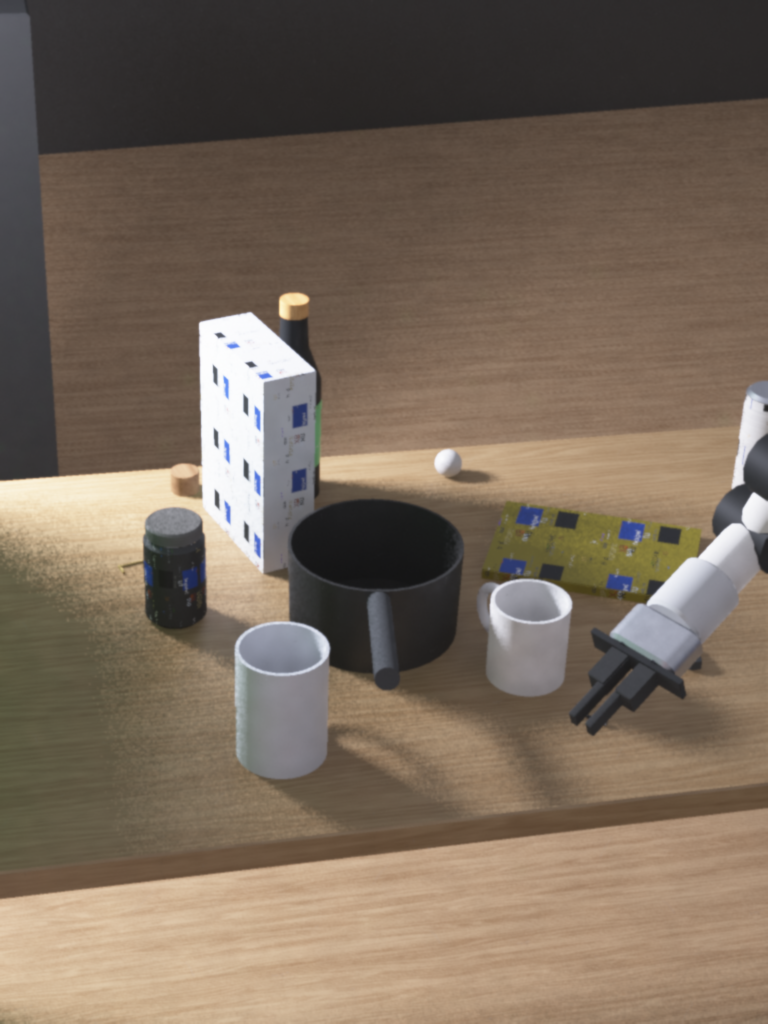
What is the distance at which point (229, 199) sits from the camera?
16.094 ft

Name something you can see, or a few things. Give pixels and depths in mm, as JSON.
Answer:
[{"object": "jar", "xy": [174, 568], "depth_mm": 1789}, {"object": "cylinder", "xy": [185, 480], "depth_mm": 2041}]

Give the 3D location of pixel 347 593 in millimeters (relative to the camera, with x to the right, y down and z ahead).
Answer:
(-34, 75, 1734)

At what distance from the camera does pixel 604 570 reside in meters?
1.93

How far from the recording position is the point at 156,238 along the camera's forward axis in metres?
4.66

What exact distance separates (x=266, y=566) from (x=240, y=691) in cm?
32.0

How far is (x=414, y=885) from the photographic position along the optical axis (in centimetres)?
266.0

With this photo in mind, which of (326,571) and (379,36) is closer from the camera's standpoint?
(326,571)

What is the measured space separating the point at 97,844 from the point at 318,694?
224 millimetres

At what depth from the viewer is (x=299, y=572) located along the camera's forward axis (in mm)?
1764

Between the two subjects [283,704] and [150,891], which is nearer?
[283,704]

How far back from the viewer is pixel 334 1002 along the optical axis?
96.88 inches

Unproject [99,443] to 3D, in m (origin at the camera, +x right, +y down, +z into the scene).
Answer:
(-0.569, -0.137, 3.746)

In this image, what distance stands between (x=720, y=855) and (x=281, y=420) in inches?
48.28

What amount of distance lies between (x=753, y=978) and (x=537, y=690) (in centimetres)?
96.6

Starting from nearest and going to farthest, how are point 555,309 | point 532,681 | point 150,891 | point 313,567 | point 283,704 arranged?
point 283,704, point 532,681, point 313,567, point 150,891, point 555,309

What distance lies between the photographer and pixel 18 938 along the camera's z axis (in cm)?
254.3

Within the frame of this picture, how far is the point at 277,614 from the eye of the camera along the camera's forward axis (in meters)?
1.86
